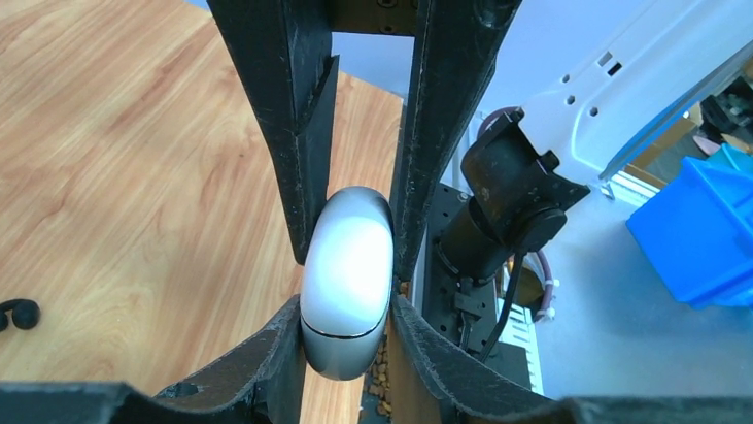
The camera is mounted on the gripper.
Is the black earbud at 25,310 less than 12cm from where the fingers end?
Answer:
No
